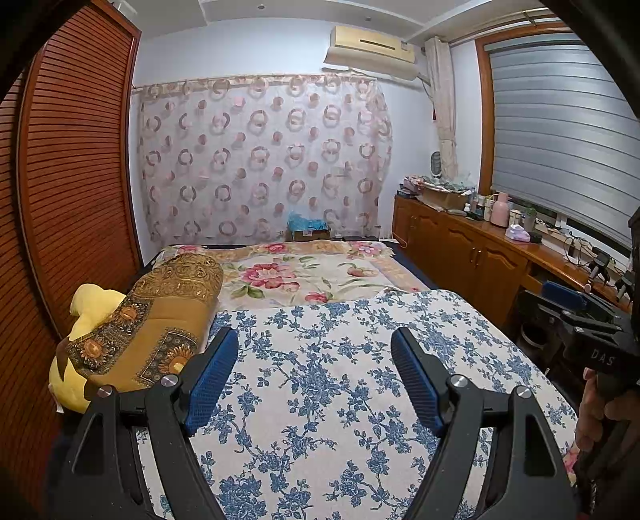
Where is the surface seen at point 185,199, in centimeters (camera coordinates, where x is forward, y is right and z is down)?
(179.4, -106.5, -58.1)

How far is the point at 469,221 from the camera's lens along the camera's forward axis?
1420 mm

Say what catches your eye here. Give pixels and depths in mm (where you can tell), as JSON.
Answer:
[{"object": "rolled brown quilt", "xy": [152, 320], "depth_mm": 306}, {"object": "yellow pillow", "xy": [92, 304]}, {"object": "blue-flowered cover", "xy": [320, 380], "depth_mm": 305}]

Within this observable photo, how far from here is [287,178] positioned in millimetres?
1936

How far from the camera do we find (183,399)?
64 millimetres

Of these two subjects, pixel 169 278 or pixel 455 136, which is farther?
pixel 455 136

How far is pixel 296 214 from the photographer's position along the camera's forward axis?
6.789ft

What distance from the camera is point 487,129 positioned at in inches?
52.23

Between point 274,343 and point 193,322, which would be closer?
point 193,322

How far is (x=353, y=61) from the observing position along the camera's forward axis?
1474mm

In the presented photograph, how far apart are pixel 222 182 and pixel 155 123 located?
83.9 centimetres

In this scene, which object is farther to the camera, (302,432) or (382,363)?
(382,363)

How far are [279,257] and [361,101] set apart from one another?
1552 mm

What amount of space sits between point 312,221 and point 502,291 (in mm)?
1529

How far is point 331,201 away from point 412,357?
2.084m

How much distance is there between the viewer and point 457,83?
142.3cm

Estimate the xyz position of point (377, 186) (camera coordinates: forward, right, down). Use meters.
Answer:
(2.080, 0.568, -0.743)

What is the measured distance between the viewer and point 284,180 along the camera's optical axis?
193.7 centimetres
